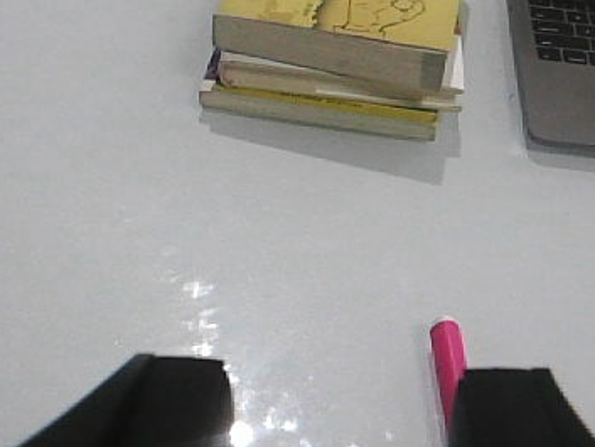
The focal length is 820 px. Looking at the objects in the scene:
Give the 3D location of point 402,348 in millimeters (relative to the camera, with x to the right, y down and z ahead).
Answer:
(53, 63, 417)

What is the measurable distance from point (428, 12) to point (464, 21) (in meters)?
0.138

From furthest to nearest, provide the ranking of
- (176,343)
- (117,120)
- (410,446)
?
(117,120) → (176,343) → (410,446)

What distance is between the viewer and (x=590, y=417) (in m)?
0.395

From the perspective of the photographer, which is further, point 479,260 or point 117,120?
point 117,120

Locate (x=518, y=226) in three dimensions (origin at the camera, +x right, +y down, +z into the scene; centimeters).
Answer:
(13.1, 0.2, 48.4)

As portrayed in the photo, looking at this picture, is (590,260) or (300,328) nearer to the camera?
(300,328)

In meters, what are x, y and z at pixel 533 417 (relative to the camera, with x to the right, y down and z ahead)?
(0.029, 0.024, 0.100)

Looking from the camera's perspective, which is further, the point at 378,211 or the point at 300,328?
the point at 378,211

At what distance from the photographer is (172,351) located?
0.407m

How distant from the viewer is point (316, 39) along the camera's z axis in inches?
19.66

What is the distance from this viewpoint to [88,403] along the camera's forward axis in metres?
0.096

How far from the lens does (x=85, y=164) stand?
495 mm

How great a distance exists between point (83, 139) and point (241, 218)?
11.4cm

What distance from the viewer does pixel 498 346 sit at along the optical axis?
1.383ft

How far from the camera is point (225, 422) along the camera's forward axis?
103mm

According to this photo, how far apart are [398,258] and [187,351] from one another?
12.9 centimetres

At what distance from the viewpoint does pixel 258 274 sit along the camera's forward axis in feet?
1.461

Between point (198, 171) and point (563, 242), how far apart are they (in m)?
0.221

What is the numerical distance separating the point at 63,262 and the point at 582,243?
11.47 inches

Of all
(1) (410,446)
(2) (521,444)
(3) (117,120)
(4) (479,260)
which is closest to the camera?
(2) (521,444)

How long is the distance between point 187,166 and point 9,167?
100 mm

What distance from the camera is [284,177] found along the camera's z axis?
49.9cm
